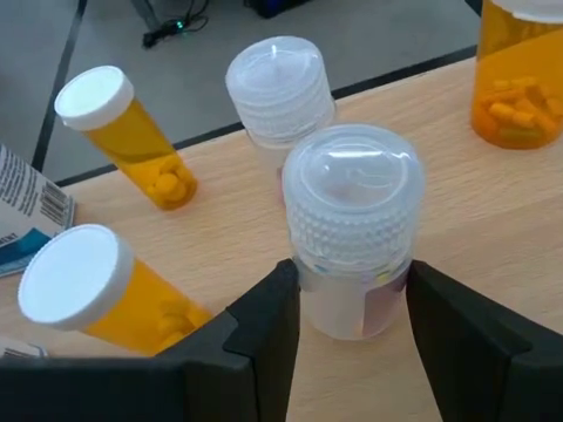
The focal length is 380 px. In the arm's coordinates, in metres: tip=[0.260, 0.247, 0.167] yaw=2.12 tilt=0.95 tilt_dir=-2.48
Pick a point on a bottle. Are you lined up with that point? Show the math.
Bottle: pixel (99, 109)
Where the gripper would land if it went straight down: (352, 281)
Gap right in the image: about -0.078 m
Gap up in the image: about 0.051 m
Image right, in the arm's axes = (cos(yaw), sin(yaw)) = (cos(2.12), sin(2.12)) = (-0.522, 0.853)
Image up, in the arm's axes = (-sin(yaw), cos(yaw)) = (-0.853, -0.522)
Move = gap right * image right + gap up * image up = -0.078 * (-0.522, 0.853) + 0.051 * (-0.853, -0.522) = (-0.003, -0.093) m
Goal = tip + move = (0.260, 0.247) + (-0.003, -0.093) = (0.257, 0.154) m
Length of the move = sqrt((-0.003)^2 + (-0.093)^2) = 0.093 m
Lined up (within 0.02 m)? 0.093 >= 0.02, so no
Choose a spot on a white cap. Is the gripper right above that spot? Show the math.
White cap: pixel (77, 271)
Where the gripper would land if it went straight down: (352, 281)
Gap right in the image: about -0.062 m
Gap up in the image: about -0.008 m, after correcting for the viewing angle (in raw pixels, the point is above the landing spot)
Image right, in the arm's axes = (cos(yaw), sin(yaw)) = (cos(2.12), sin(2.12)) = (-0.522, 0.853)
Image up, in the arm's axes = (-sin(yaw), cos(yaw)) = (-0.853, -0.522)
Move = gap right * image right + gap up * image up = -0.062 * (-0.522, 0.853) + (-0.008) * (-0.853, -0.522) = (0.039, -0.049) m
Goal = tip + move = (0.260, 0.247) + (0.039, -0.049) = (0.299, 0.198) m
Length of the move = sqrt(0.039^2 + (-0.049)^2) = 0.063 m
Lined up (within 0.02 m)? 0.063 >= 0.02, so no
